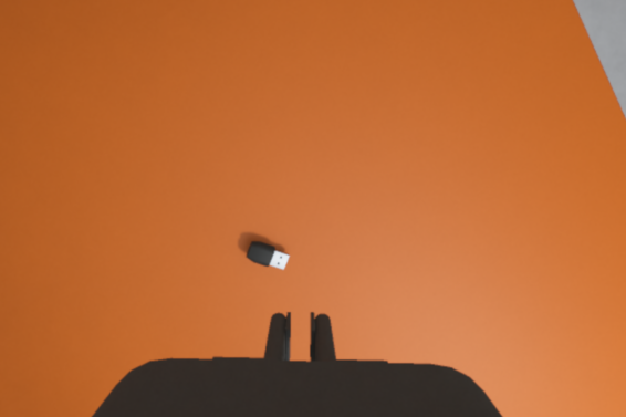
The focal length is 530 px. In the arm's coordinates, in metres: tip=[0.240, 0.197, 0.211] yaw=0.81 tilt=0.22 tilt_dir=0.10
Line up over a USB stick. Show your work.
USB stick: at (267, 254)
Spot straight below the gripper: (249, 175)
Offset right in the picture ~ 0.012 m
Offset up in the picture ~ -0.058 m
Picture right, in the arm's axes = (cos(yaw), sin(yaw)) = (cos(0.81), sin(0.81)) = (0.689, 0.724)
Picture up, in the arm's axes = (-sin(yaw), cos(yaw)) = (-0.724, 0.689)
Move = offset right * picture right + offset up * picture up = 0.012 * (0.689, 0.724) + (-0.058) * (-0.724, 0.689) = (0.050, -0.031) m
Goal = tip + move = (0.240, 0.197) + (0.050, -0.031) = (0.290, 0.166) m
Distance to move = sqrt(0.050**2 + (-0.031)**2) = 0.059 m
Lined up before the move (within 0.02 m)? 0.059 >= 0.02, so no
